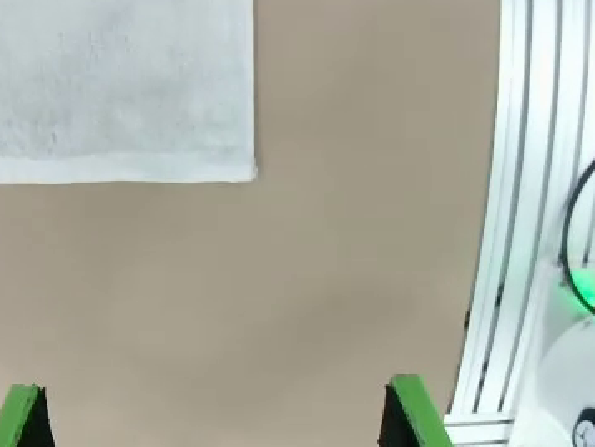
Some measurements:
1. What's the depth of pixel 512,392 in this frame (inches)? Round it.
Maybe 24 inches.
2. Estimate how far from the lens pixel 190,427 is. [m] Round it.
It's roughly 0.44 metres from the lens.
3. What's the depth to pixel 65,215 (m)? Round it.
It's about 0.38 metres away.
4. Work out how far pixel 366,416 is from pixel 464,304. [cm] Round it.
About 11 centimetres, straight-line.
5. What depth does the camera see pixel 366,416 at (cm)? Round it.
Around 44 centimetres.
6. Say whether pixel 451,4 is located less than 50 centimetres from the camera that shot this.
Yep.
